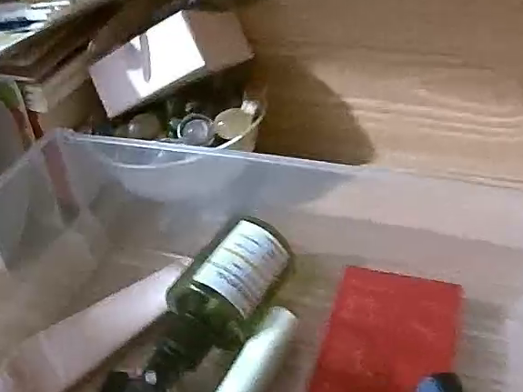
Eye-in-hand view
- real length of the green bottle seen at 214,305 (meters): 0.089
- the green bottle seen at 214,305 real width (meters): 0.038
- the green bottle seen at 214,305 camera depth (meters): 0.235
